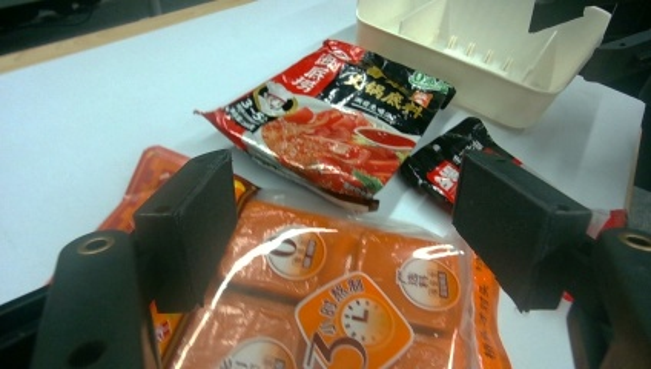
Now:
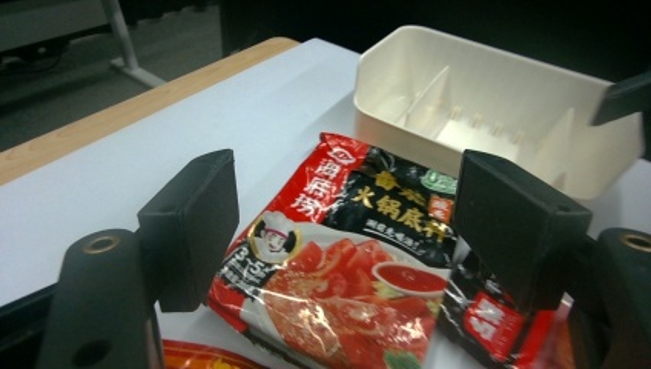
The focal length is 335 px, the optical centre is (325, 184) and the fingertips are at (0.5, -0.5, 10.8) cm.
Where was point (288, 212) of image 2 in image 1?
[289, 86]
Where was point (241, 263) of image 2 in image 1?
[246, 110]
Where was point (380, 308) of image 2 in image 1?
[355, 148]
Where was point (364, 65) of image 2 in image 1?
out of view
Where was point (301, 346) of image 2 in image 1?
[287, 161]
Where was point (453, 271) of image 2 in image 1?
[425, 145]
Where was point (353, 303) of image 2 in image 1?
[334, 142]
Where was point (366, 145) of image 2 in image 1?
[364, 50]
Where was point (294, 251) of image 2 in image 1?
[290, 111]
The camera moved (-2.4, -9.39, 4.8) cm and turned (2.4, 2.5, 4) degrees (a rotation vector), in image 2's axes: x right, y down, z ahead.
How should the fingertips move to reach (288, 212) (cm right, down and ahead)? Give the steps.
In image 1: (289, 86)
Lens distortion: small
Corrected for the turn = (289, 86) rotated by (-2.4, -2.5, -4) degrees = (268, 104)
Shift in y = 104 - 212 = -108 px
Pixels from centre = 104 - 184 = -80 px
Depth = (focal length * move down - pixels from centre * move ahead) / shift = (335 * (-9.39) - (-80) * 4.8) / (-108) = (-3145.65 - (-384)) / (-108) = -2761.65 / (-108) = 25.6 cm
Right of the camera = (x - centre x) * depth / focal length = (288 - 325) * 25.6 / 335 = -2.8 cm
Down from the camera = (y - centre y) * depth / focal length = (212 - 184) * 25.6 / 335 = 2.1 cm
From the fingertips = (right, down, depth) - fingertips = (-2.8, 2.1, 25.6) - (0.5, -0.5, 10.8) = (-3.3, 2.6, 14.8) cm
Would the fingertips close on that exact spot? no
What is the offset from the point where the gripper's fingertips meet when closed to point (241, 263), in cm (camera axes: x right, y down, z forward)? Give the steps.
In image 1: (246, 110)
Lens distortion: small
Corrected for the turn = (246, 110) rotated by (-2.4, -2.5, -4) degrees = (227, 130)
Shift in y = 130 - 263 = -133 px
Pixels from centre = 130 - 184 = -54 px
Depth = (focal length * move down - pixels from centre * move ahead) / shift = (335 * (-9.39) - (-54) * 4.8) / (-133) = (-3145.65 - (-259.2)) / (-133) = -2886.45 / (-133) = 21.7 cm
Right of the camera = (x - centre x) * depth / focal length = (241 - 325) * 21.7 / 335 = -5.4 cm
Down from the camera = (y - centre y) * depth / focal length = (263 - 184) * 21.7 / 335 = 5.1 cm
From the fingertips = (right, down, depth) - fingertips = (-5.4, 5.1, 21.7) - (0.5, -0.5, 10.8) = (-5.9, 5.6, 10.9) cm
Would the fingertips close on that exact spot? no
